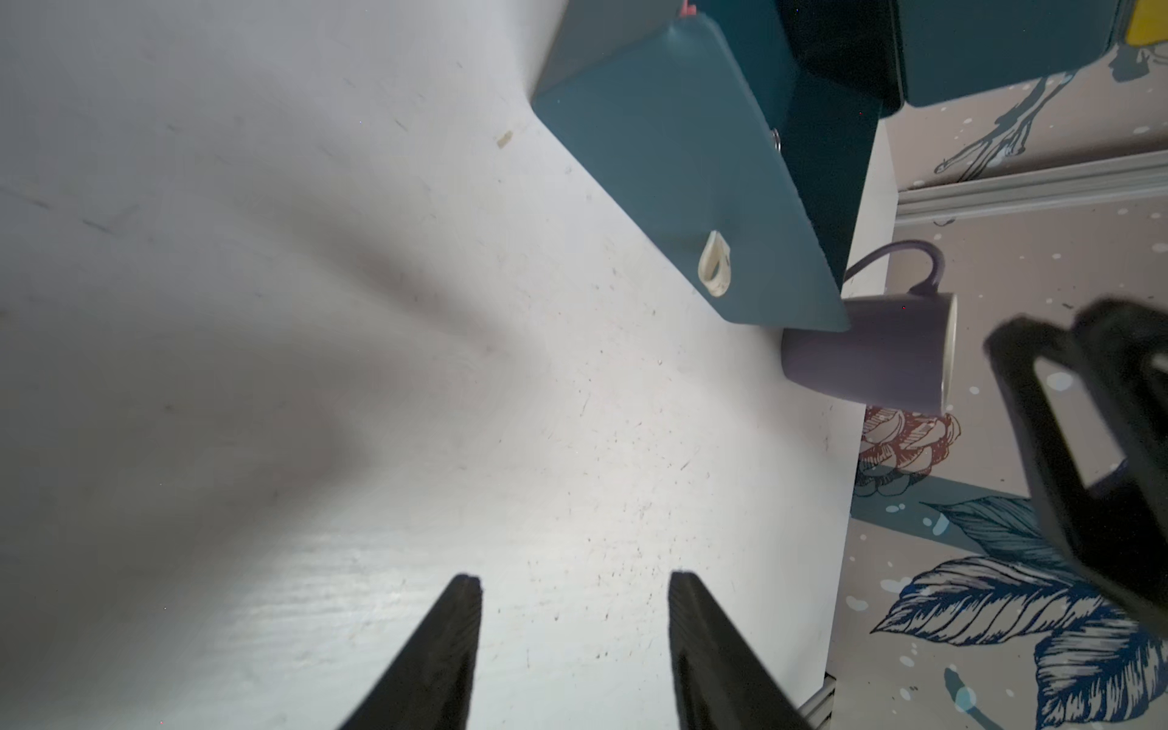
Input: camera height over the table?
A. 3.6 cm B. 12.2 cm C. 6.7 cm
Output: B
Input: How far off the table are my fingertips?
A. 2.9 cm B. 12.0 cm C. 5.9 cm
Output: C
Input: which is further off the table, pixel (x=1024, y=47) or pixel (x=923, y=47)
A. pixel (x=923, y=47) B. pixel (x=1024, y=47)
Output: B
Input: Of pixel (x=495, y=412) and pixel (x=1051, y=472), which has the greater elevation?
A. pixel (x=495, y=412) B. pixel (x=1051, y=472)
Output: B
